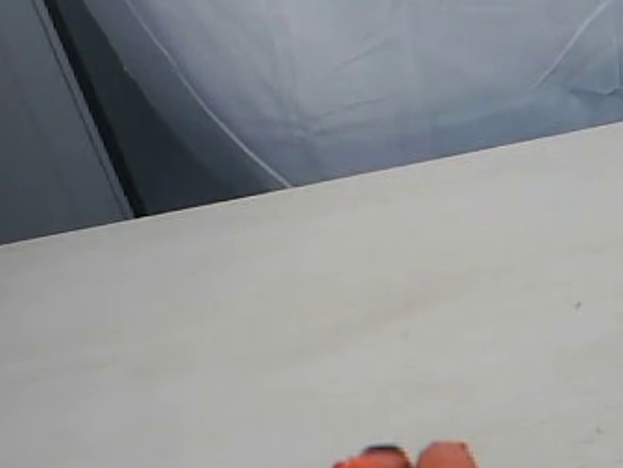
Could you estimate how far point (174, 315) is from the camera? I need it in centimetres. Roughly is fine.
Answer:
59 centimetres
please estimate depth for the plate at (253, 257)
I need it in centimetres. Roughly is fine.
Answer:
Plate not visible
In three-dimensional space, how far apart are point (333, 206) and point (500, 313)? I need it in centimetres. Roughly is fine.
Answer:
22 centimetres
